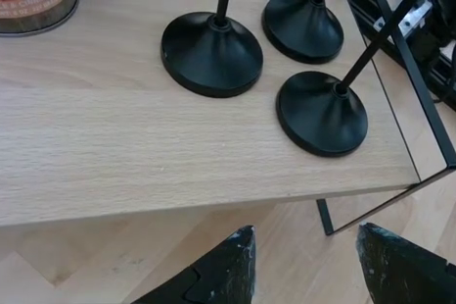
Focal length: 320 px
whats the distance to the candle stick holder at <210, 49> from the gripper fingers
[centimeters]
~14.9 centimeters
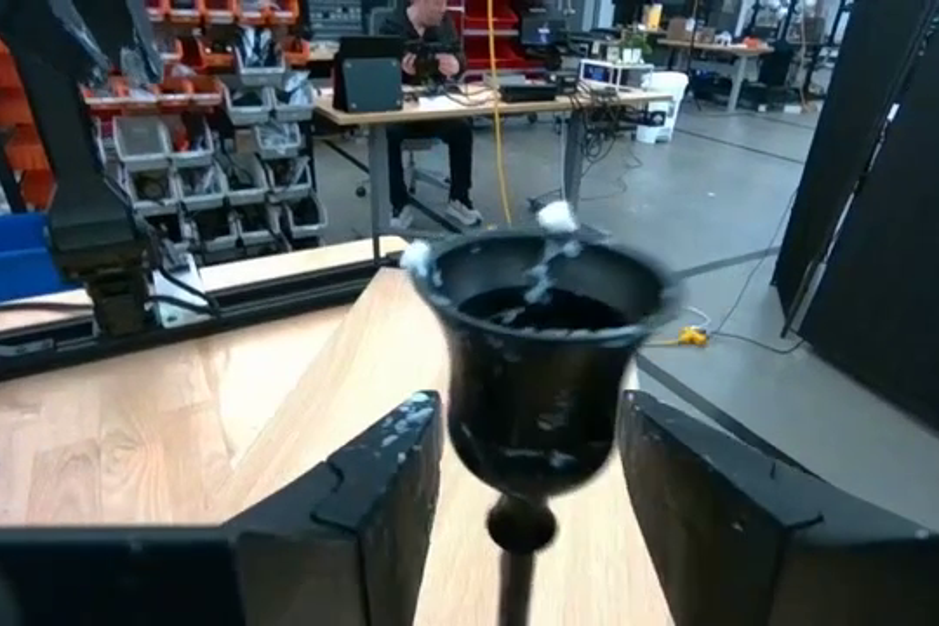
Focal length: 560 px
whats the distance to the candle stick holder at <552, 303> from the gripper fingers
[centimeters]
~2.2 centimeters
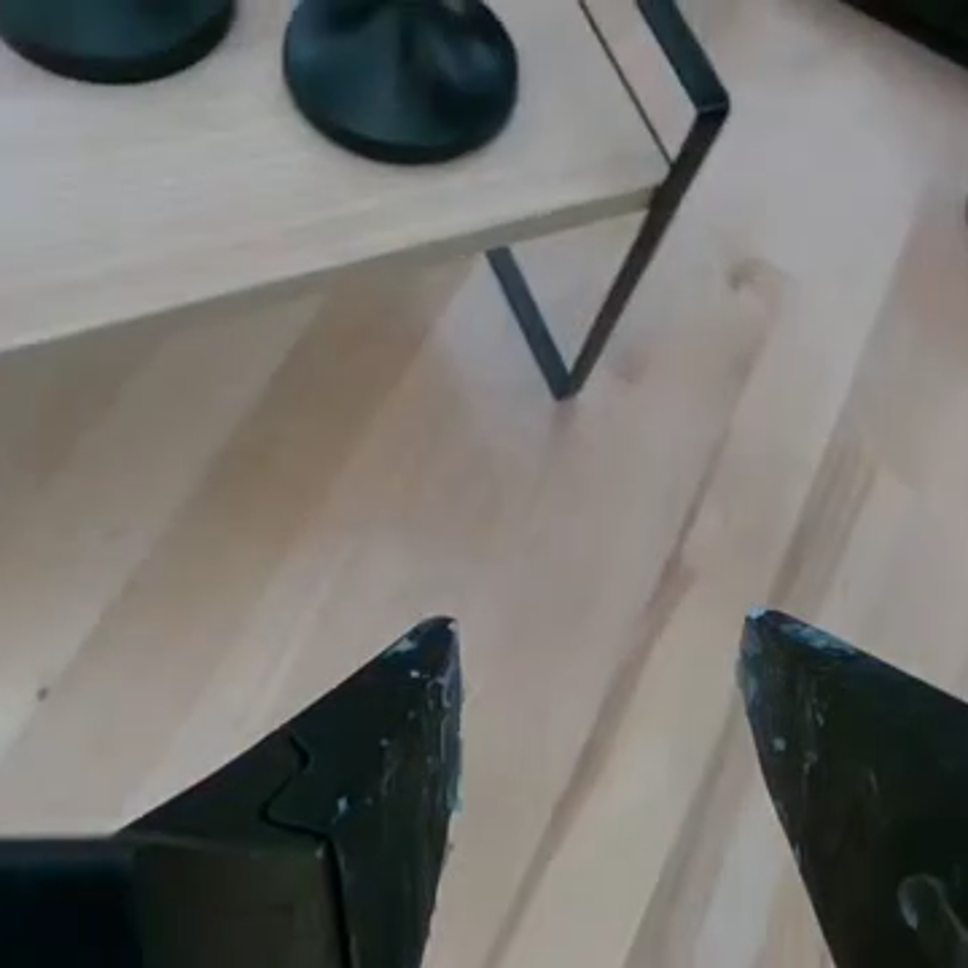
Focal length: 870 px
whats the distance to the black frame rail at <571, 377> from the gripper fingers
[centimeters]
~27.8 centimeters
